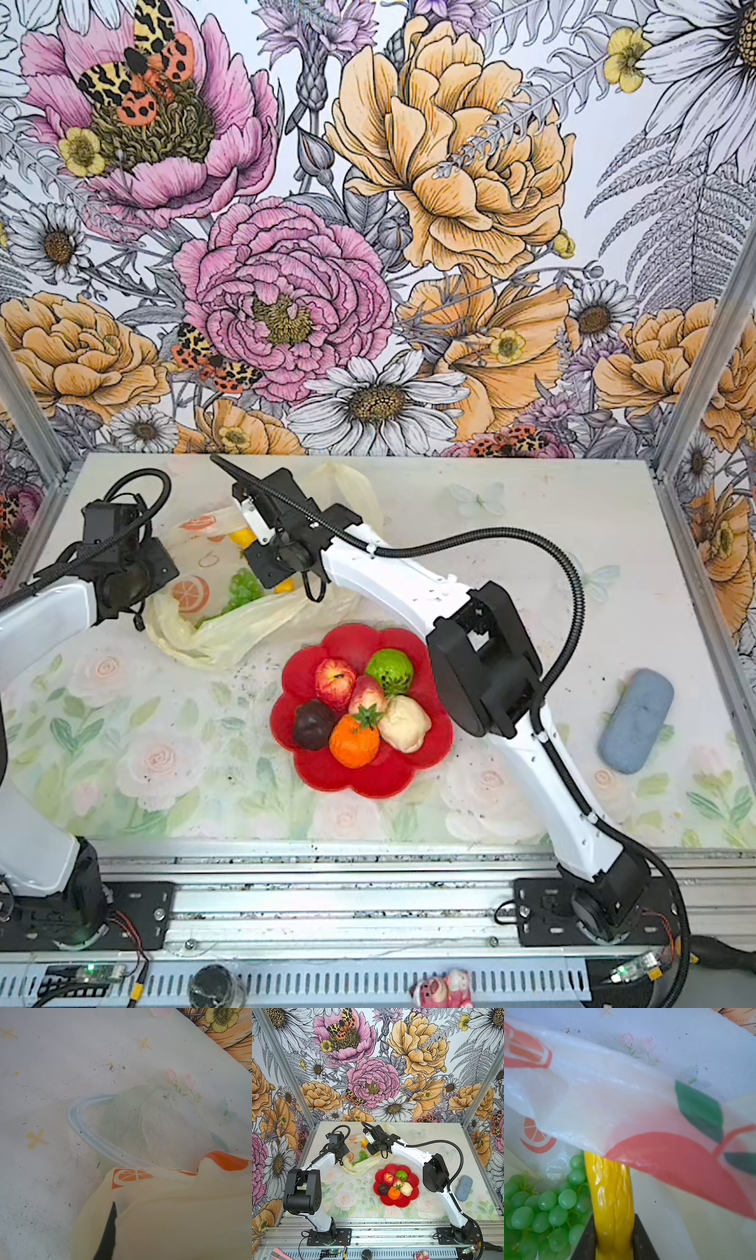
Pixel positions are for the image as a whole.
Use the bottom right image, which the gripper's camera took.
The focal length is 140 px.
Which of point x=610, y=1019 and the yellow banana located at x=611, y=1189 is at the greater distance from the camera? Point x=610, y=1019
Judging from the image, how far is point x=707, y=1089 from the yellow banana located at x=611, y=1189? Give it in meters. Around 0.227 m
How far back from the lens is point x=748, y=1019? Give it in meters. Around 0.266 m
